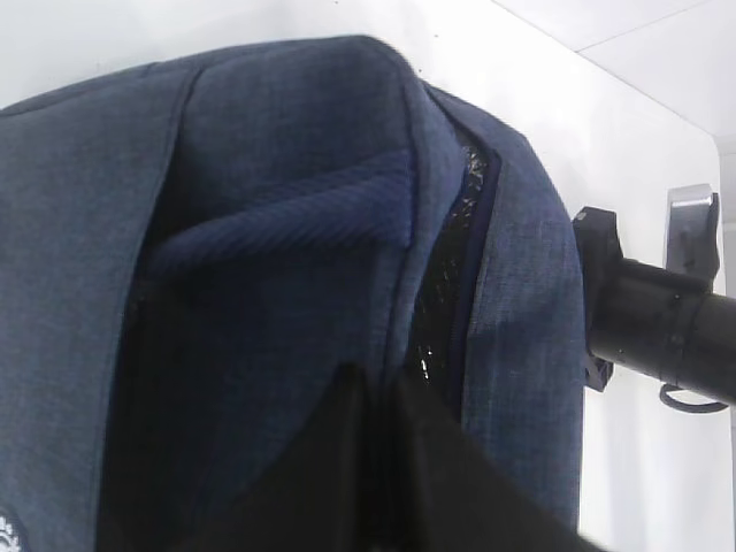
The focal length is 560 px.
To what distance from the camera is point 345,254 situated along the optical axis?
0.112 m

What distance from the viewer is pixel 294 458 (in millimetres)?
82

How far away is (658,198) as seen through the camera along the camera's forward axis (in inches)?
25.89

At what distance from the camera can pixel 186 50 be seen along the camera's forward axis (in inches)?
11.89

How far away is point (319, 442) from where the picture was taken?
0.283ft

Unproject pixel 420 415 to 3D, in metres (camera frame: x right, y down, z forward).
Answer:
(0.009, 0.026, 0.093)

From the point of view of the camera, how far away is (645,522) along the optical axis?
568mm

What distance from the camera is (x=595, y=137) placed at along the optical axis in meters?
0.577

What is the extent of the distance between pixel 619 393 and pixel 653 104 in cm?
34.6

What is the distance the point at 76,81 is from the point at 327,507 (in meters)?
0.265

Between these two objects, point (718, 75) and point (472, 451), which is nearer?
point (472, 451)

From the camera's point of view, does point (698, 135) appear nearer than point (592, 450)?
No

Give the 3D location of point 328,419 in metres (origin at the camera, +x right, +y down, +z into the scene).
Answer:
(-0.006, 0.027, 0.093)

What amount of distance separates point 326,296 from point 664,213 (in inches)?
25.77

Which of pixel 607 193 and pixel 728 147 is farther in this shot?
pixel 728 147

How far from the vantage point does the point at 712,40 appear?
1.764ft

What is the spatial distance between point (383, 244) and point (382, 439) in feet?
0.118
